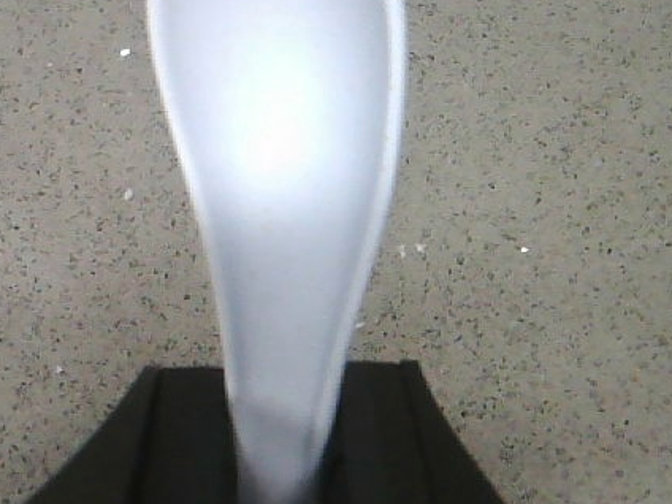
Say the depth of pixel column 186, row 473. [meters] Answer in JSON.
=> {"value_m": 0.089}
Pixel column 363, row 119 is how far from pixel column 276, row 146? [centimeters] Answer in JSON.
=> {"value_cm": 1.4}
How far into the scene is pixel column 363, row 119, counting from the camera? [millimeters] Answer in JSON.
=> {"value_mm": 103}
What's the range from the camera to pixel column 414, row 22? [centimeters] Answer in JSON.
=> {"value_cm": 38.7}
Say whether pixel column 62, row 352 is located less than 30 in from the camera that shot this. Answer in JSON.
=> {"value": true}
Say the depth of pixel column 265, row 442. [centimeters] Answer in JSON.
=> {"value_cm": 10.2}
